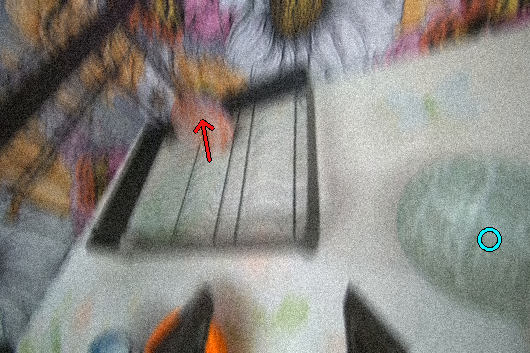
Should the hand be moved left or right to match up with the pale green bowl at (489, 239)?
From what I can see, right.
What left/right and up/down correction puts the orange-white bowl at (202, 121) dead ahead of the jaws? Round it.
Slide 0.15 metres left and 0.02 metres up.
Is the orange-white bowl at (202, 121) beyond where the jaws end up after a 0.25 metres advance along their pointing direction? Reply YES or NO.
YES
